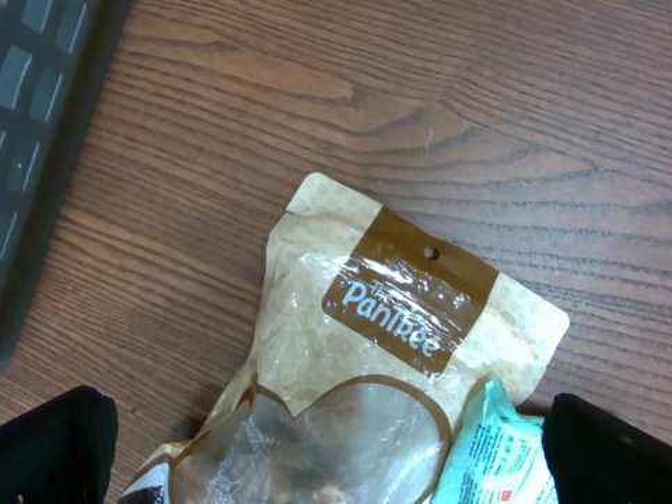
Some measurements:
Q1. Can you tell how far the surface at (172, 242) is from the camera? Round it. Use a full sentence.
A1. The surface at (172, 242) lies at roughly 26cm from the camera.

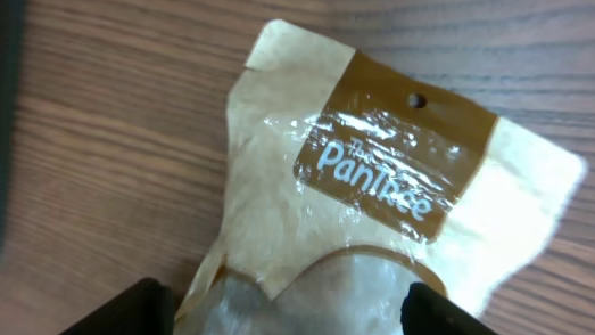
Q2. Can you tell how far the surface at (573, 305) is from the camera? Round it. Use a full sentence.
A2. The surface at (573, 305) lies at roughly 17cm from the camera.

